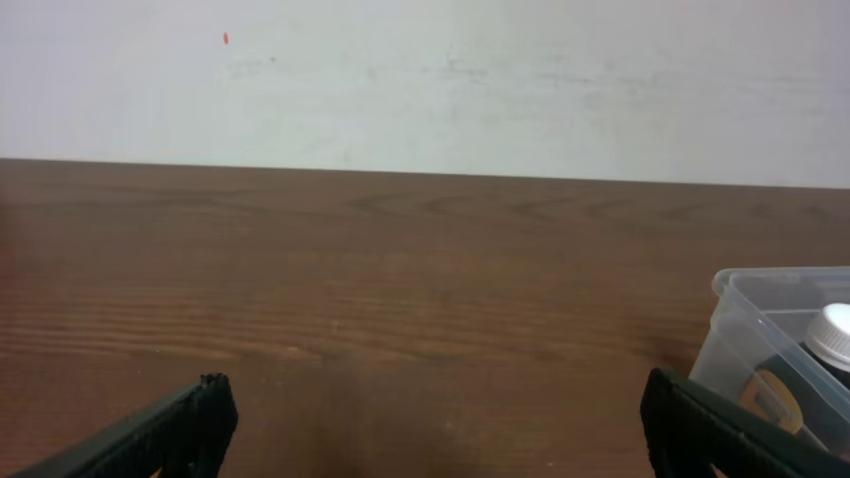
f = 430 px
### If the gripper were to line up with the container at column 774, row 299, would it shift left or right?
Easy: right.

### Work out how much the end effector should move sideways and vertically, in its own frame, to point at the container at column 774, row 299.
It's 22.6 cm right and 8.5 cm down.

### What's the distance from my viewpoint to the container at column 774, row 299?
Its depth is about 27.8 cm.

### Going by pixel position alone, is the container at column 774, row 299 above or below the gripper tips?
In the 2D image, the container at column 774, row 299 is above the gripper tips.

